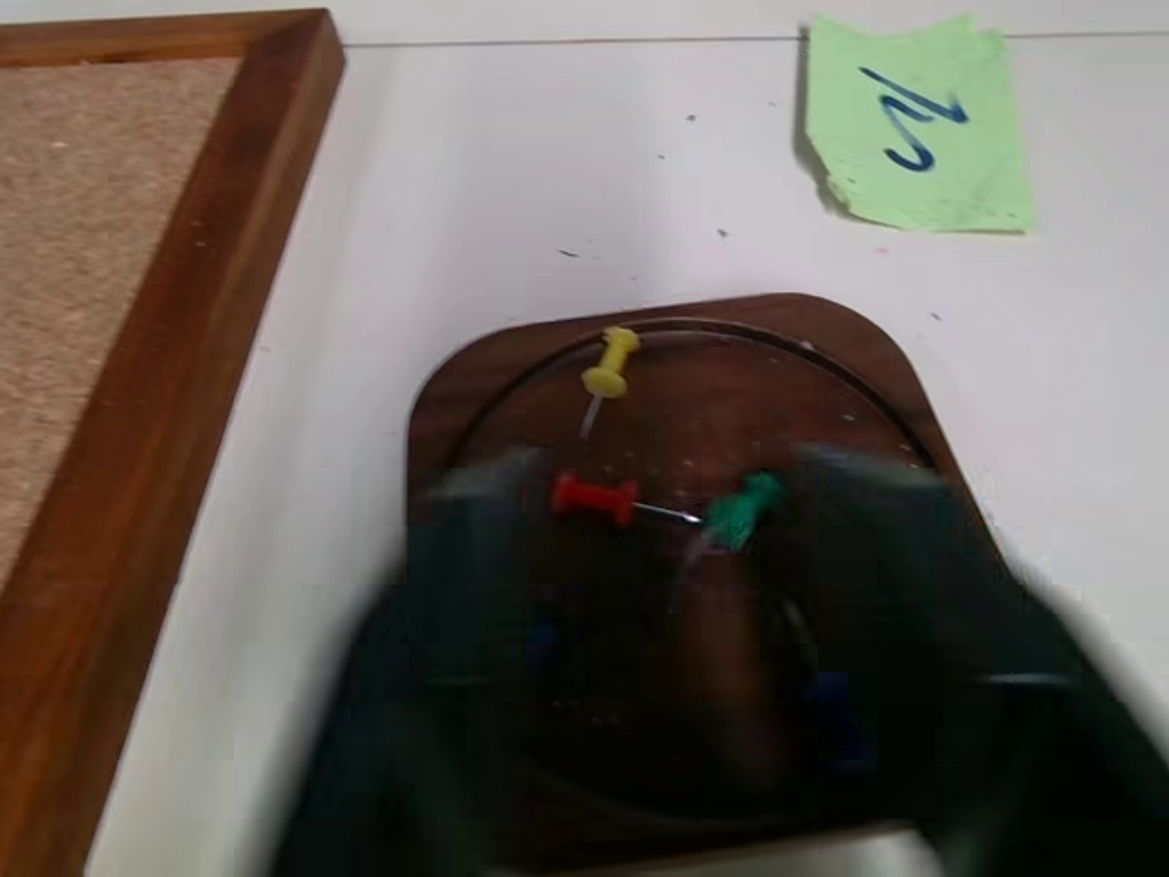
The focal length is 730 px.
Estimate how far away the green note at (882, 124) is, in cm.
20.2
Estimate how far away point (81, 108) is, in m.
0.192
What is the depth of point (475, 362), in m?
0.144
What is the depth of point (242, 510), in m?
0.135
